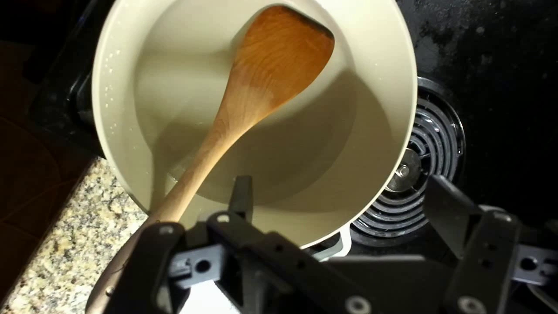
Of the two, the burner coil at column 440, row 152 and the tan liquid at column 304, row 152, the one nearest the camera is the tan liquid.
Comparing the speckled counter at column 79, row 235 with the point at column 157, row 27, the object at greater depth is the speckled counter at column 79, row 235.
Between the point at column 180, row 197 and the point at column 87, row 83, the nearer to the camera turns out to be the point at column 180, row 197.
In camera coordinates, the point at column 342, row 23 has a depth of 31cm.
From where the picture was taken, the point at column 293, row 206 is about 33cm away.
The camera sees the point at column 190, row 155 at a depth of 32cm.
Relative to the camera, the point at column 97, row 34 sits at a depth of 29cm.
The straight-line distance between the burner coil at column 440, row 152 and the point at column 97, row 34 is 42cm.
